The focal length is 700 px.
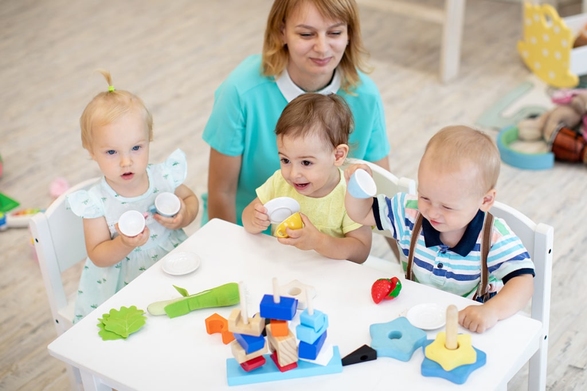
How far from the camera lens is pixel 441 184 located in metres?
1.26

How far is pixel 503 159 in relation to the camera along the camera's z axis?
2.87 metres

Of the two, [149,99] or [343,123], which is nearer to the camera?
[343,123]

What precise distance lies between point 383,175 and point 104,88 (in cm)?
231

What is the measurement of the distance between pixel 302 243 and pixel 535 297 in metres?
0.49

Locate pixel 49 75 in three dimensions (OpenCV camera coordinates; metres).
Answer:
(-1.28, -0.63, 3.69)

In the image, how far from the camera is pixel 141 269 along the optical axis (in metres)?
1.73

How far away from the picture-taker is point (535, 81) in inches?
134

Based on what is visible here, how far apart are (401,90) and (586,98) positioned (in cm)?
87

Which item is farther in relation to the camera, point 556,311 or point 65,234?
point 556,311

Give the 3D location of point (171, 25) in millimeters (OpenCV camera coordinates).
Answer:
(-726, -1010, 4180)

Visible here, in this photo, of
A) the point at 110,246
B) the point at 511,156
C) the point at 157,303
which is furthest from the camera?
the point at 511,156

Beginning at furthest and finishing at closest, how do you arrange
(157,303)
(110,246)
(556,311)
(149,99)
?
(149,99), (556,311), (110,246), (157,303)

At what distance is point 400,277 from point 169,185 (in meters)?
0.67

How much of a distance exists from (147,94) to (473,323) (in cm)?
261

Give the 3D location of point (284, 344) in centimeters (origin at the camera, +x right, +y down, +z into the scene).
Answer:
(-2, 24, 112)

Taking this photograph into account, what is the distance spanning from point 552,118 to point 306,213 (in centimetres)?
167

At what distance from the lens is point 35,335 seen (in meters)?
2.14

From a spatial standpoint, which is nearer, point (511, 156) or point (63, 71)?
point (511, 156)

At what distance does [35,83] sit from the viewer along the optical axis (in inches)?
142

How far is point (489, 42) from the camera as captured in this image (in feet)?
12.4

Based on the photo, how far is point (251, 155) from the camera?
195 cm

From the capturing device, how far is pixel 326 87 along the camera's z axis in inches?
73.6
